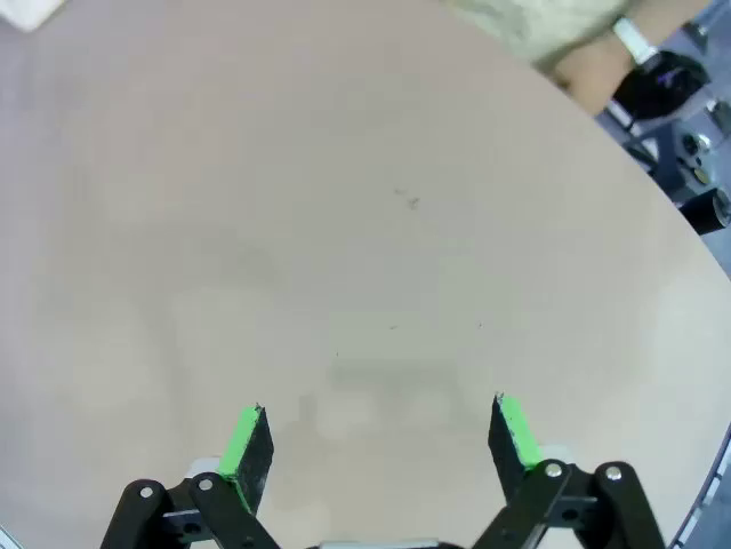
Query: Estimate the real-world distance between the surface at (x=48, y=344) and the surface at (x=286, y=184).
Result: 0.213 m
Query: how about the surface at (x=645, y=424), is it farther than 0.72 m from the camera
Result: No
Query: Tell me the distance from the viewpoint to the surface at (x=286, y=184).
Result: 0.281 m
Query: How far from the camera would you say the surface at (x=378, y=158) is?
Result: 0.294 m
Query: How far back from the lens is the surface at (x=48, y=344)?
Result: 0.237 m
Query: Compute the depth of the surface at (x=321, y=533) in camera coordinates.
Result: 0.244 m
Query: Tell me how far into the scene the surface at (x=310, y=110) sits, measured from the camera.
Result: 0.293 m
